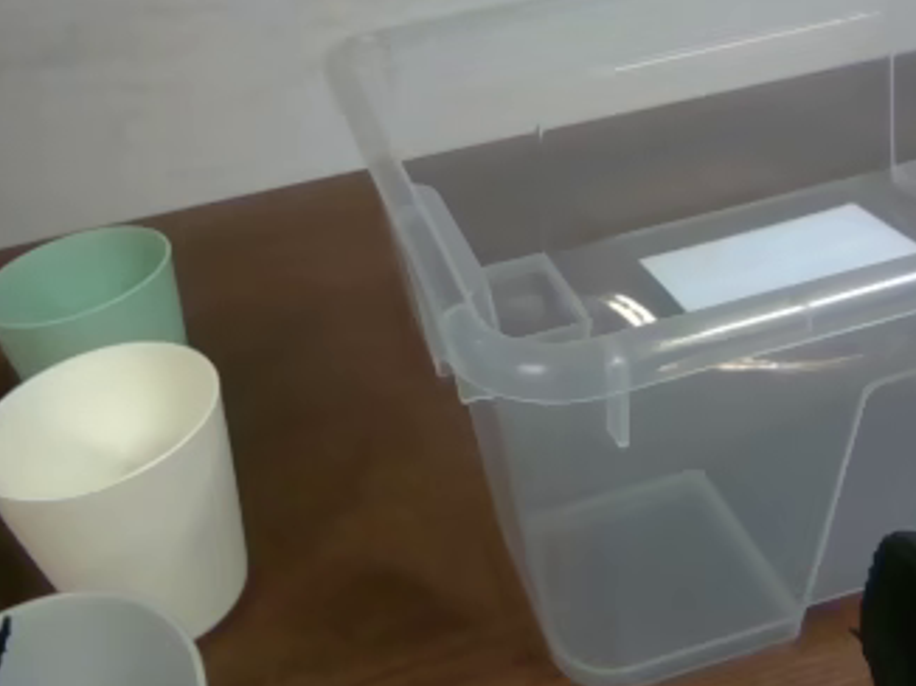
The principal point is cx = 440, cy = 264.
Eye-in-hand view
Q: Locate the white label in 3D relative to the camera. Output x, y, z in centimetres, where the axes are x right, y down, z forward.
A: (19.8, -1.0, 45.5)
